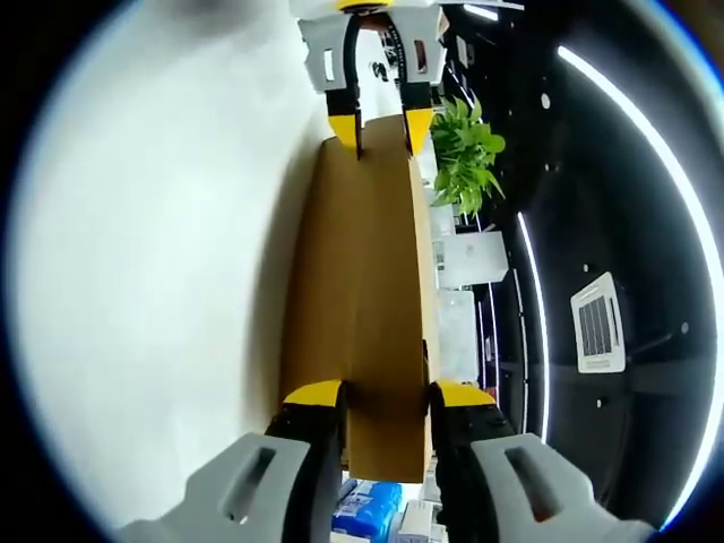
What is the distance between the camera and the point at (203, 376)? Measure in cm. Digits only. 8.7
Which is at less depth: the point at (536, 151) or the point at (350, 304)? point at (350, 304)
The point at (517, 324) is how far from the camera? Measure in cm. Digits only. 480.0
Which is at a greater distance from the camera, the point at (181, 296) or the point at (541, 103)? point at (541, 103)
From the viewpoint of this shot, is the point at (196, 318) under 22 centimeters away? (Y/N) Y.
